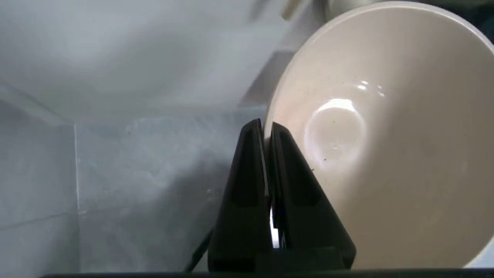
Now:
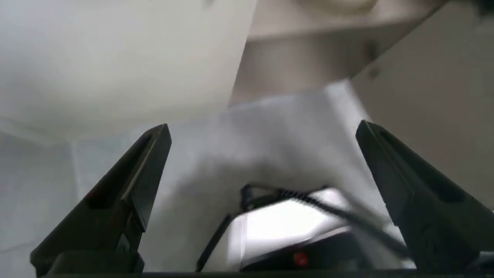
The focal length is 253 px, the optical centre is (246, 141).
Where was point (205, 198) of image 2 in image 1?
[201, 193]
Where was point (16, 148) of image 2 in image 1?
[28, 126]
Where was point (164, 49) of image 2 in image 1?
[198, 52]
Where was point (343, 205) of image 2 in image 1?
hidden
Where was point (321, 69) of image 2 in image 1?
hidden
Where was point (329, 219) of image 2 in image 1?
hidden
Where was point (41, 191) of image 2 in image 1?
[45, 170]
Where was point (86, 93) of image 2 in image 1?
[111, 82]
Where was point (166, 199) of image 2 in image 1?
[163, 190]
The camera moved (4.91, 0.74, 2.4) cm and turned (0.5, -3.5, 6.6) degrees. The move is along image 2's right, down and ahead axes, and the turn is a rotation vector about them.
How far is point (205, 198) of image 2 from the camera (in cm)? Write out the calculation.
Same point in image 1: (201, 193)
Lens distortion: small
Without the rotation = (201, 193) rotated by (-0.5, 3.5, -6.6) degrees = (223, 199)
Disparity in x = 223 − 205 = 18 px
Pixels from centre = 223 − 246 = -23 px
Depth = (focal length × move right − pixels from centre × move ahead) ÷ disparity = (253 × 4.91 − (-23) × 2.4) ÷ 18 = (1242.23 − (-55.2)) ÷ 18 = 1297.43 ÷ 18 = 72.1 cm
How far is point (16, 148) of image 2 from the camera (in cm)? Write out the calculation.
Same point in image 1: (28, 126)
Lens distortion: small
Without the rotation = (28, 126) rotated by (-0.5, 3.5, -6.6) degrees = (53, 152)
Disparity in x = 53 − 16 = 37 px
Pixels from centre = 53 − 246 = -193 px
Depth = (focal length × move right − pixels from centre × move ahead) ÷ disparity = (253 × 4.91 − (-193) × 2.4) ÷ 37 = (1242.23 − (-463.2)) ÷ 37 = 1705.43 ÷ 37 = 46.1 cm
